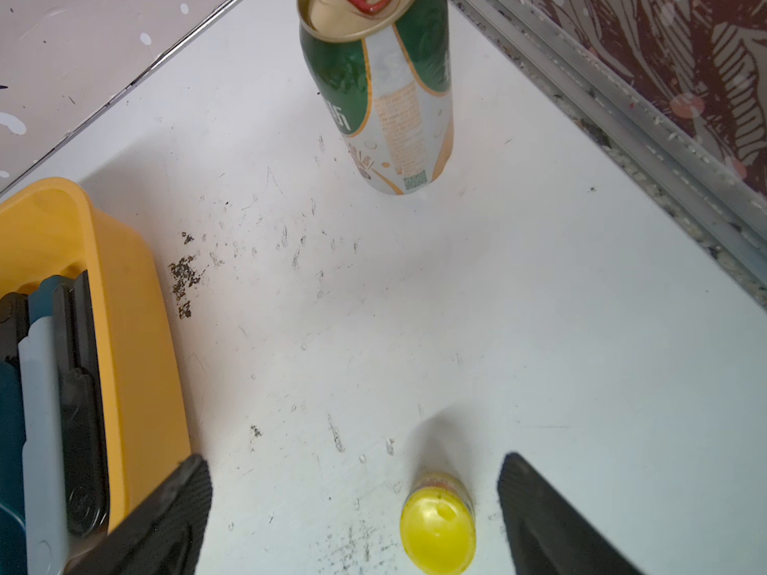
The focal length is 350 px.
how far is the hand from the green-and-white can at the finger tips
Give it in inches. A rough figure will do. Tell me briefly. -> The fingertips are 5 in from the green-and-white can.
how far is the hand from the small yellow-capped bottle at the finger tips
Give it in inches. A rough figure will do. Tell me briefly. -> The fingertips are 3 in from the small yellow-capped bottle.
